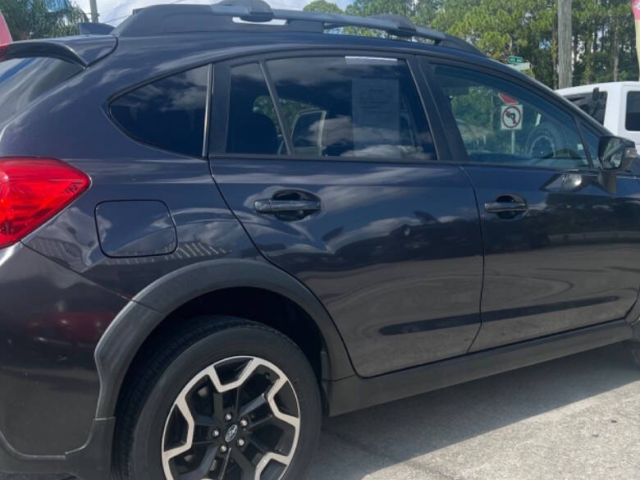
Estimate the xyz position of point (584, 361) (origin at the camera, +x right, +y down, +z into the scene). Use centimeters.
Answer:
(162, 74, 483)

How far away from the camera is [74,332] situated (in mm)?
2291

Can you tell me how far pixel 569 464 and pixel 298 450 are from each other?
3.95 ft

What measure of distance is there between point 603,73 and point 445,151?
49.3 meters

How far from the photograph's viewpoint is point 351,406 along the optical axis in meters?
3.01

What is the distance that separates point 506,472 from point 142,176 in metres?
1.86

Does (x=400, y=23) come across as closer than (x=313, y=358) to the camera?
No

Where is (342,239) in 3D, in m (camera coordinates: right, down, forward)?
(0.08, 0.00, 2.84)

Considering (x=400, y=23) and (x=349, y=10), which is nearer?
(x=400, y=23)

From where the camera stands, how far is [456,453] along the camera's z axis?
3380 millimetres

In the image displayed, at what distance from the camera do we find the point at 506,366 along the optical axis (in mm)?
3522

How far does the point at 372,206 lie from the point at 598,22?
1832 inches

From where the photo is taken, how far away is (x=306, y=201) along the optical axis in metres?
2.79

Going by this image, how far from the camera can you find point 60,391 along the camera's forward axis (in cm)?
231

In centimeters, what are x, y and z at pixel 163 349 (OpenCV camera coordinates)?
(-49, 34, 248)

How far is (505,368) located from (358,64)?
4.84 feet

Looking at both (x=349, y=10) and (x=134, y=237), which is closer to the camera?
(x=134, y=237)

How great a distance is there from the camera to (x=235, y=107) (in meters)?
2.79

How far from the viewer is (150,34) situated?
9.39 ft

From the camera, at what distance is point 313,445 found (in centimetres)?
284

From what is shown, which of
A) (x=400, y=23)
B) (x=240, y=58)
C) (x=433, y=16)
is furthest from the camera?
(x=433, y=16)

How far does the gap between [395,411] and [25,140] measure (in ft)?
7.58

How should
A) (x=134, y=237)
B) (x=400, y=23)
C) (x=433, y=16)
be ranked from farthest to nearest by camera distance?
(x=433, y=16) → (x=400, y=23) → (x=134, y=237)
